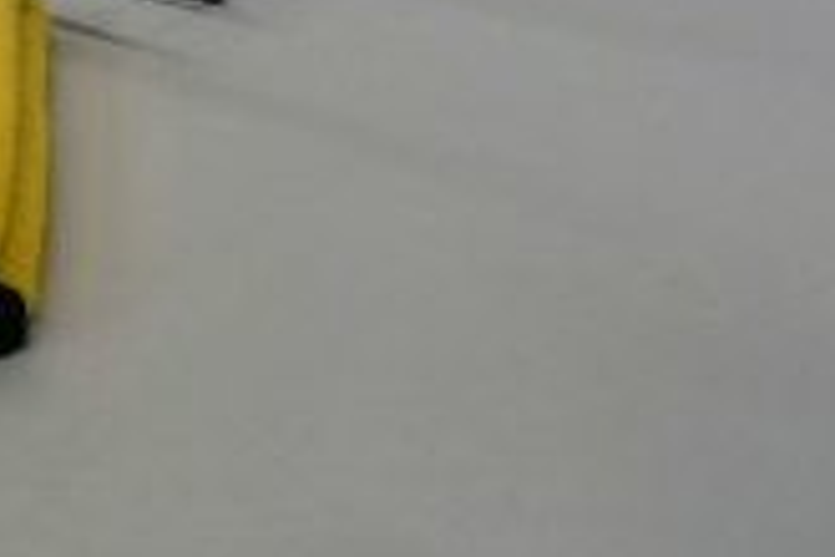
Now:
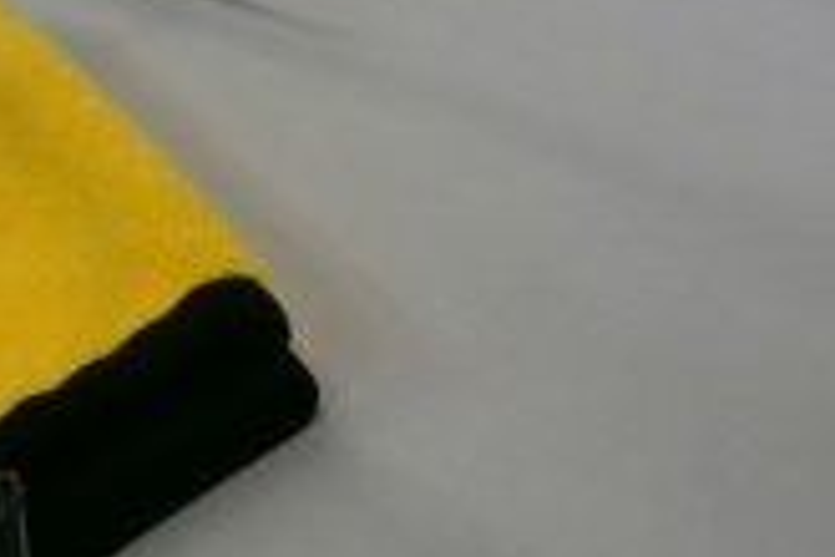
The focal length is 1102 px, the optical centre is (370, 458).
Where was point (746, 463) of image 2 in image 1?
[458, 357]
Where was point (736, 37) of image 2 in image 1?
[511, 58]
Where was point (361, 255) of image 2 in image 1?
[195, 224]
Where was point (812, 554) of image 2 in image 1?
[495, 417]
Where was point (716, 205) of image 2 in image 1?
[471, 178]
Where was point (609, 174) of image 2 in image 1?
[395, 159]
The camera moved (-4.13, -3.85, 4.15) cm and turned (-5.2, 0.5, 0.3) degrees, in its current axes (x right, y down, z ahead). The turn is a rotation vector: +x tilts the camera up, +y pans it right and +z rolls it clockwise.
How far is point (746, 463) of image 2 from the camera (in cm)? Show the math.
Match in image 1: (458, 357)
Lens distortion: small
Without the rotation = (458, 357) rotated by (5.2, -0.5, -0.3) degrees = (449, 255)
Shift in x = 449 − 746 = -297 px
Pixels from centre = 449 − 370 = 79 px
Depth = (focal length × move right − pixels from centre × move ahead) ÷ shift = (1102 × (-4.13) − 79 × 4.15) ÷ (-297) = (-4551.26 − 327.85) ÷ (-297) = -4879.11 ÷ (-297) = 16.4 cm
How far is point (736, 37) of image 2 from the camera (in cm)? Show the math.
Match in image 1: (511, 58)
Lens distortion: small
Without the rotation = (511, 58) rotated by (5.2, -0.5, -0.3) degrees = (504, -60)
Shift in x = 504 − 736 = -232 px
Pixels from centre = 504 − 370 = 134 px
Depth = (focal length × move right − pixels from centre × move ahead) ÷ shift = (1102 × (-4.13) − 134 × 4.15) ÷ (-232) = (-4551.26 − 556.1) ÷ (-232) = -5107.36 ÷ (-232) = 22.0 cm
